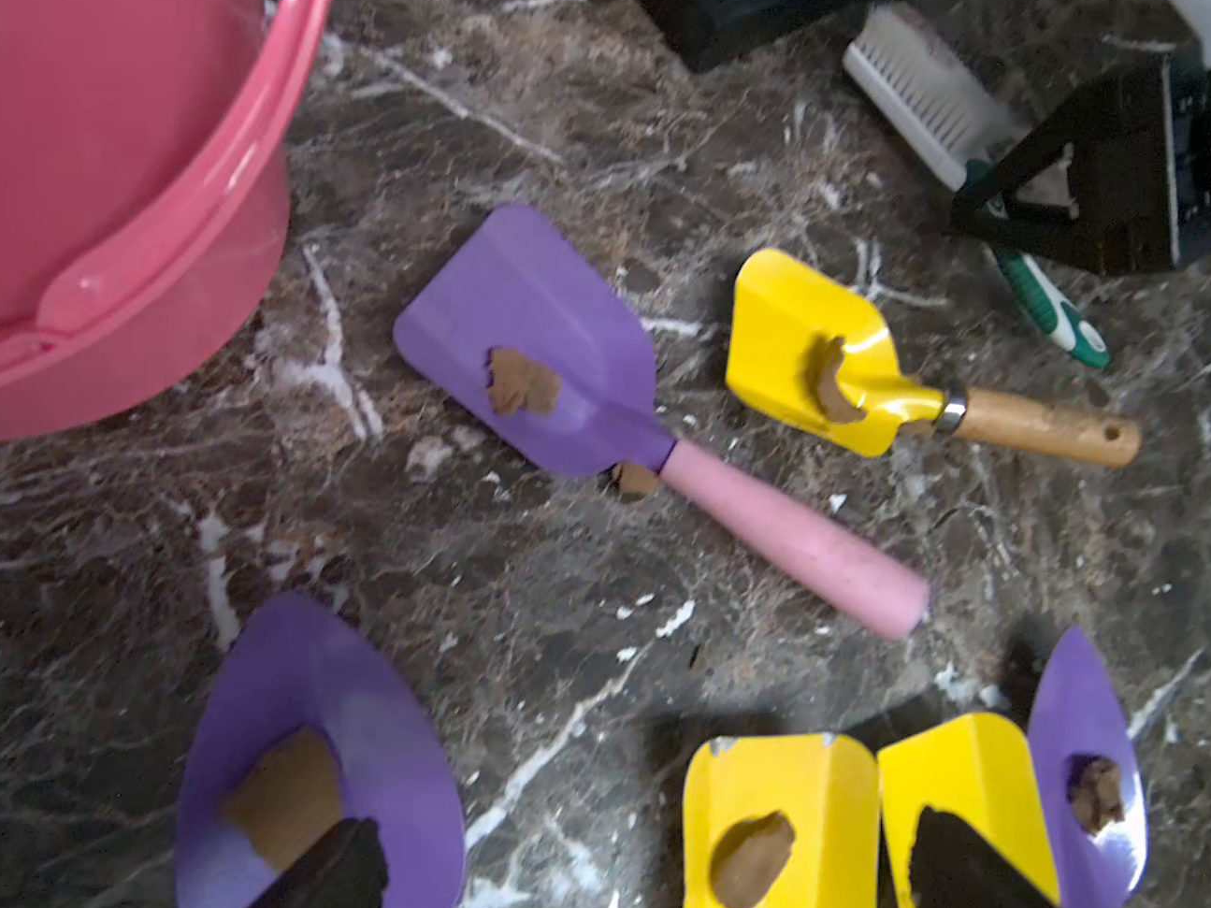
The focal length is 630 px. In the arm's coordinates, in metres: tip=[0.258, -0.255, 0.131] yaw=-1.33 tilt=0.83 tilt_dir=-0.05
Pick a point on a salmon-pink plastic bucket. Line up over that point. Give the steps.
Salmon-pink plastic bucket: pixel (26, 110)
Spot straight below the gripper: (525, 771)
Gap right in the image ≈ -0.102 m
Gap up in the image ≈ 0.103 m
Image right, in the arm's axes = (cos(yaw), sin(yaw)) = (cos(-1.33), sin(-1.33)) = (0.238, -0.971)
Image up, in the arm's axes = (-sin(yaw), cos(yaw)) = (0.971, 0.238)
Move = gap right · image right + gap up · image up = -0.102 · (0.238, -0.971) + 0.103 · (0.971, 0.238) = (0.076, 0.124) m
New position = tip + move = (0.258, -0.255) + (0.076, 0.124) = (0.334, -0.131) m
Length of the move = √(0.076² + 0.124²) = 0.145 m
Lined up to begin with (within 0.02 m)? 0.145 ≥ 0.02, so no
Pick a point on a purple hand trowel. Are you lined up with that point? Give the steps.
Purple hand trowel: pixel (518, 294)
Spot straight below the gripper: (525, 771)
Gap right in the image ≈ -0.014 m
Gap up in the image ≈ 0.150 m
Image right, in the arm's axes = (cos(yaw), sin(yaw)) = (cos(-1.33), sin(-1.33)) = (0.238, -0.971)
Image up, in the arm's axes = (-sin(yaw), cos(yaw)) = (0.971, 0.238)
Move = gap right · image right + gap up · image up = -0.014 · (0.238, -0.971) + 0.150 · (0.971, 0.238) = (0.142, 0.049) m
New position = tip + move = (0.258, -0.255) + (0.142, 0.049) = (0.400, -0.206) m
Length of the move = √(0.142² + 0.049²) = 0.150 m
Lined up (within 0.02 m)? 0.150 ≥ 0.02, so no
